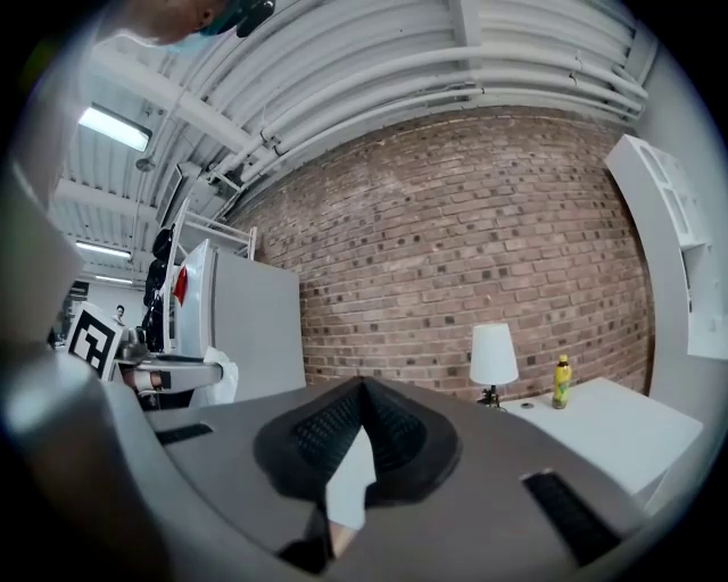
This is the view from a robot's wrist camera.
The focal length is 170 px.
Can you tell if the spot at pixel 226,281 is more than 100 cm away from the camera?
no
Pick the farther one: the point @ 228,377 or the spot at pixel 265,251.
spot at pixel 265,251
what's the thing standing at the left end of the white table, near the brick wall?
it's a small table lamp.
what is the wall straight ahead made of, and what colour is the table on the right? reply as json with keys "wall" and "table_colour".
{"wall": "brick", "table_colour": "white"}
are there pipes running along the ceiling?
yes, there are
